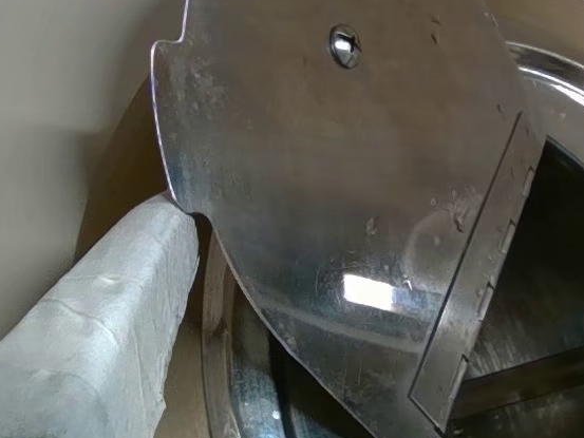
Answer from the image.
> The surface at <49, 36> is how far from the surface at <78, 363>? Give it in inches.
It comes to 4.0 inches.
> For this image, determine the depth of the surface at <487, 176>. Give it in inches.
Depth: 8.0 inches.
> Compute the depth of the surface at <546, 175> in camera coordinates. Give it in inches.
Looks like 9.0 inches.
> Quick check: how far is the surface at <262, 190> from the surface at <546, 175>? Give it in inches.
Close to 5.0 inches.
